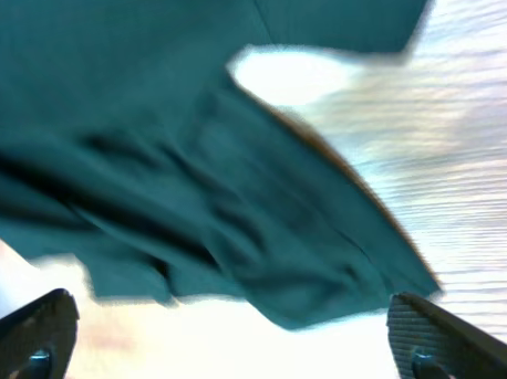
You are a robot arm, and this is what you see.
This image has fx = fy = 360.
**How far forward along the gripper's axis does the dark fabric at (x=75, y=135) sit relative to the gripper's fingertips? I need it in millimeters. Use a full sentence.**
For the fingertips to be even with the dark fabric at (x=75, y=135), the arm must advance 212 millimetres.

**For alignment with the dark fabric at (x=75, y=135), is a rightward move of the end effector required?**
No

